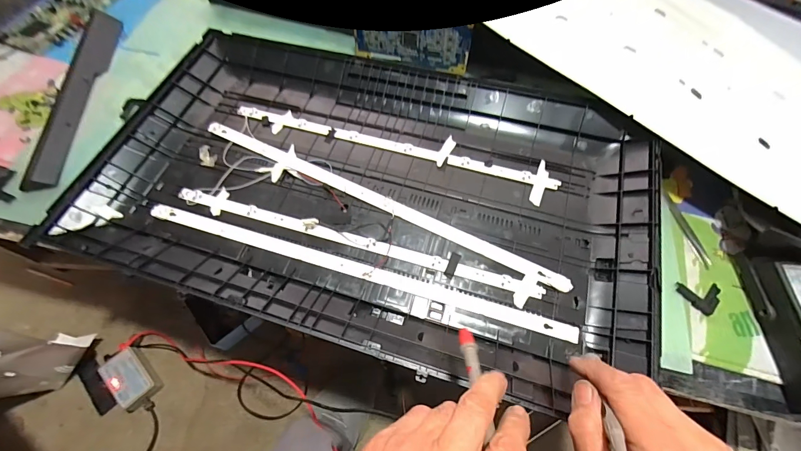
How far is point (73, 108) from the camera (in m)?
0.567
